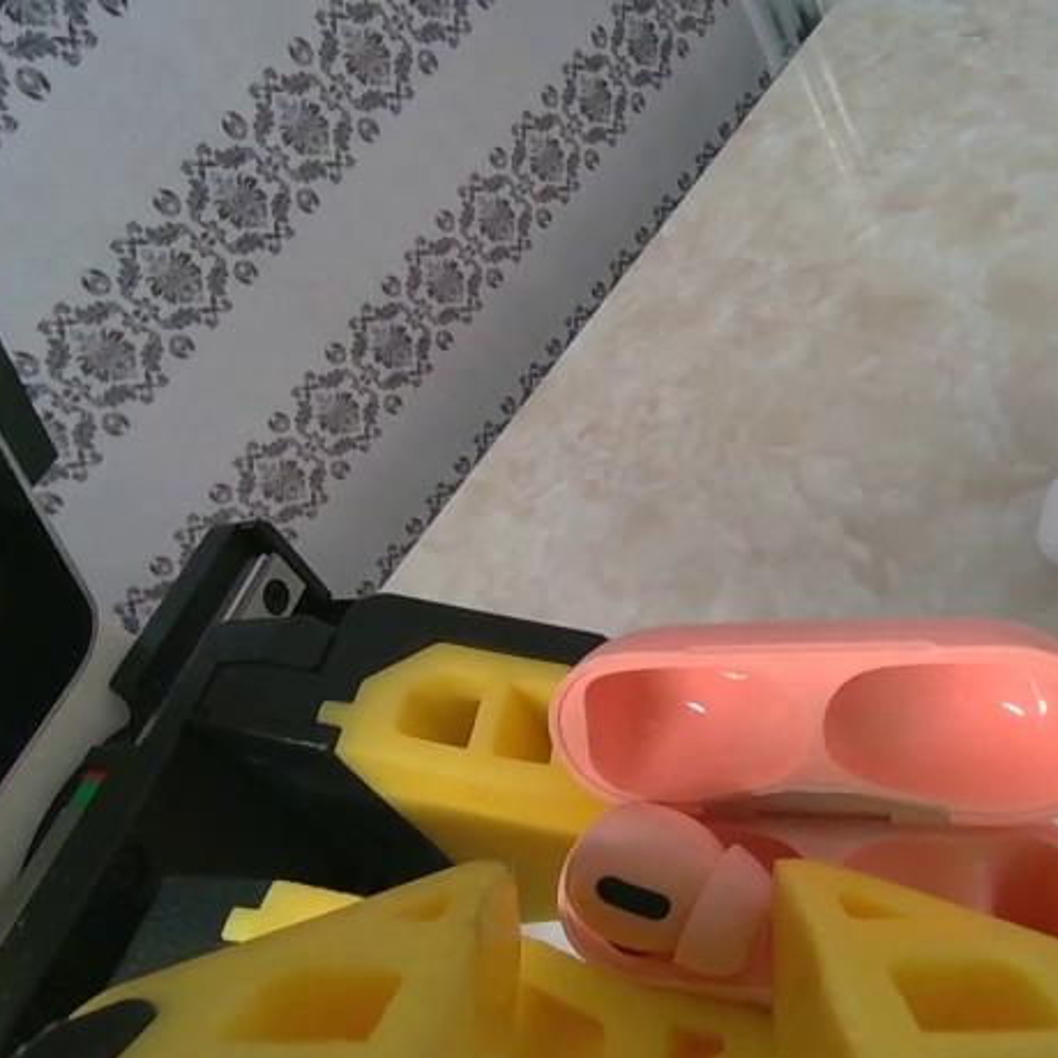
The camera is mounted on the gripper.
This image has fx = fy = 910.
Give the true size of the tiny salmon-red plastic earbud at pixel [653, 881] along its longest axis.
2.1 centimetres
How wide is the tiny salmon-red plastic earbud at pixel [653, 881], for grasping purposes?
1.4 centimetres
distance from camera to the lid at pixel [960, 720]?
9.5 centimetres
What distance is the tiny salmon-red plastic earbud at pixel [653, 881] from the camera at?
9.3 centimetres
